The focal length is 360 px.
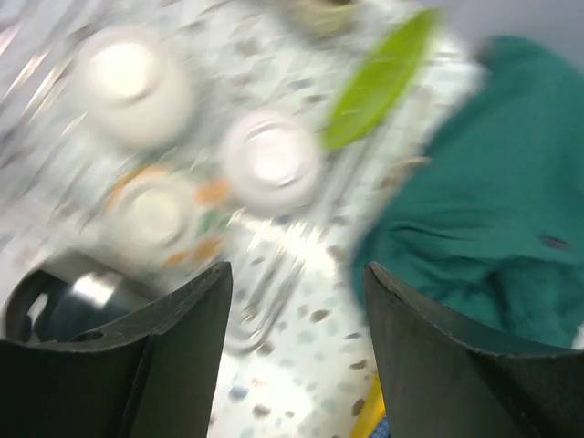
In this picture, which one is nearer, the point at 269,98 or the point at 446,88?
the point at 269,98

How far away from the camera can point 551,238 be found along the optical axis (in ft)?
1.136

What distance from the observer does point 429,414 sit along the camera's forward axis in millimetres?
75

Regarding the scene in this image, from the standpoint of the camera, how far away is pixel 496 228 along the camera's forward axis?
341 mm

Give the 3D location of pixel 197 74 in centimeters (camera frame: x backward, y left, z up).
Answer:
(-39.1, 11.1, 16.4)

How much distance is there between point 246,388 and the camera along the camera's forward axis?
386 mm

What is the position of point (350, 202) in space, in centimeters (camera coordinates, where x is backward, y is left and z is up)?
(-40.9, -5.9, 2.6)

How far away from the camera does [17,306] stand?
329 millimetres

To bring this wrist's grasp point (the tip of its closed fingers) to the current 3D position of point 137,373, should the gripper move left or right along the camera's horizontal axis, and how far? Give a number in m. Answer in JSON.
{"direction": "left", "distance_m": 0.028}

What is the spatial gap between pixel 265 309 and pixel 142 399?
331 mm

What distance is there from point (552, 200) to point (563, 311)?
115 mm

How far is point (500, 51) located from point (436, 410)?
0.494m

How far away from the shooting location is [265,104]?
399 mm

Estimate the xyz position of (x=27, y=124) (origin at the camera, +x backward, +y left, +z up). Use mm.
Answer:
(-365, 280, 103)

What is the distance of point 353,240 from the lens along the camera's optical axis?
1.338 ft

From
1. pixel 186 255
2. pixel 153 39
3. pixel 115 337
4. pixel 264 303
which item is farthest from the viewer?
pixel 264 303

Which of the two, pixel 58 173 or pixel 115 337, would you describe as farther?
pixel 58 173

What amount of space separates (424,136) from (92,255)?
1.281 ft

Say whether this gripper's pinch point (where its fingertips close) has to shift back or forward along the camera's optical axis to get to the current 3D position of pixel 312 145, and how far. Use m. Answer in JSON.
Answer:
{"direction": "forward", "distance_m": 0.175}

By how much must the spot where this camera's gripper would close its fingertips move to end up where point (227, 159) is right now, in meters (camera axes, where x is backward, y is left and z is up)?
(-0.175, 0.063, 0.077)

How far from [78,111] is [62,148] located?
4.2 cm

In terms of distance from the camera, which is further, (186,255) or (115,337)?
(186,255)

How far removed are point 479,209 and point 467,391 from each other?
1.127 feet

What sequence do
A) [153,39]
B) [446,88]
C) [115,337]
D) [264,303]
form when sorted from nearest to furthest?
[115,337], [153,39], [264,303], [446,88]

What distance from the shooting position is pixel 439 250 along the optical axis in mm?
357

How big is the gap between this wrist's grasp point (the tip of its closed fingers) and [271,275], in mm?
249

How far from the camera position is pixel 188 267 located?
37.3 cm
